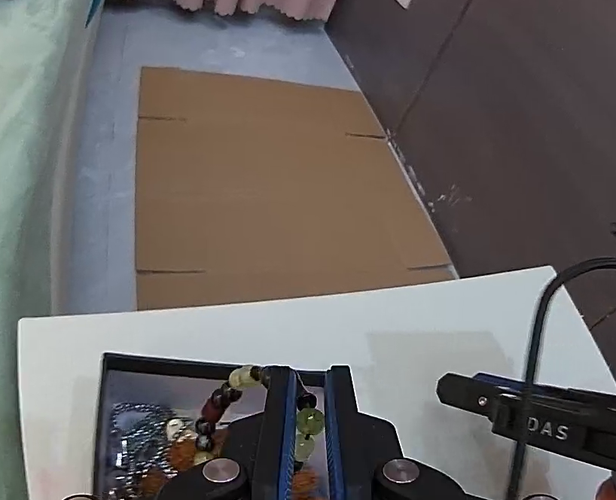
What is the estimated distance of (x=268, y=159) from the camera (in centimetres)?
106.1

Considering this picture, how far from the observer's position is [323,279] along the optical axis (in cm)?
89.0

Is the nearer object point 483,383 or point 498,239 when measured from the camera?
point 483,383

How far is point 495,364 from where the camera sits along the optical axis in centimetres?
31.2

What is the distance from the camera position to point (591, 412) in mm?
156

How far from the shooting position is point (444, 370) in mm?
296

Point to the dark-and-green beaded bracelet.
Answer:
[221,407]

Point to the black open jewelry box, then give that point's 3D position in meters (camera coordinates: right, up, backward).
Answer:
(123,362), at (-0.076, -0.046, -0.175)

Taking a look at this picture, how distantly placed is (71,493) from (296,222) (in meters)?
0.808

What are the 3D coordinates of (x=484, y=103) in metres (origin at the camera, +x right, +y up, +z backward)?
(0.386, 0.322, -0.930)

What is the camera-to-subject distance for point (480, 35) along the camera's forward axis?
3.029 ft

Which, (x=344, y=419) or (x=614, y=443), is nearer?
(x=344, y=419)

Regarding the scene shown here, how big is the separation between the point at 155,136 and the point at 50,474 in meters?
0.917

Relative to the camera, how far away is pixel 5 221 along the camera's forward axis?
0.867ft

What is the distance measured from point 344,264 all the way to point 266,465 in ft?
2.806

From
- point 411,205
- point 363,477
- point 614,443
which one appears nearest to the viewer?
point 363,477

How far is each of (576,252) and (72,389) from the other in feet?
2.603

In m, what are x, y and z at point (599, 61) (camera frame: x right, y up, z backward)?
(0.513, 0.335, -0.652)

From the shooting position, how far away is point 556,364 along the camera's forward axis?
33.1 centimetres
